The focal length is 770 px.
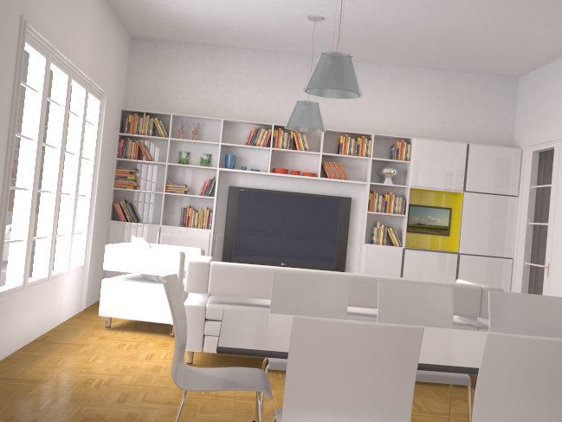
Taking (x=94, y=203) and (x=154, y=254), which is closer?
(x=154, y=254)

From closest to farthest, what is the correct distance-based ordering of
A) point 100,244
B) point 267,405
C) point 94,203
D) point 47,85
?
1. point 267,405
2. point 47,85
3. point 94,203
4. point 100,244

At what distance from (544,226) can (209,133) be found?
461cm

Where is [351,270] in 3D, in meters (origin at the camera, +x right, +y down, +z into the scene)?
(0.95, 0.81, 10.43)

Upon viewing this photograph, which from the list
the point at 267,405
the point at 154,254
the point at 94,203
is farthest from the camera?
the point at 94,203

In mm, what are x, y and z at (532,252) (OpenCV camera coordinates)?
(3292, 542, 10021)

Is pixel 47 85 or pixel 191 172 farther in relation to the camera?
pixel 191 172

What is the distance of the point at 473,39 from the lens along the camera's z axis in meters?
8.76

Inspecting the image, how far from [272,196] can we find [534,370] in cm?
763

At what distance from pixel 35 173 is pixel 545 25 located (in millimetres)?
5288

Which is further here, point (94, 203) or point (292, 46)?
point (292, 46)

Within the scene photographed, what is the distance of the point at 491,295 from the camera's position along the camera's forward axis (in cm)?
483

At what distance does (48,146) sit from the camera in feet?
22.1

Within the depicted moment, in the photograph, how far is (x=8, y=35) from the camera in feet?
17.1

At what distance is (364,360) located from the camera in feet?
9.03

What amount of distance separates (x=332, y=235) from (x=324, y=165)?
95 cm

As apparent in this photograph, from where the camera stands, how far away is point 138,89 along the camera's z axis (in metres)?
10.4

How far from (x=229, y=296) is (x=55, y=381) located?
75.5 inches

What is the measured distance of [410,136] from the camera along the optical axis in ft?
34.6

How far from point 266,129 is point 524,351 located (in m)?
7.86

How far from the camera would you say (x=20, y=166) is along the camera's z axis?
598 cm

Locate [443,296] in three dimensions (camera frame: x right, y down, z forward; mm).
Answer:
(1018, 535, 4805)

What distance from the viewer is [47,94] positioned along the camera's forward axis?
251 inches
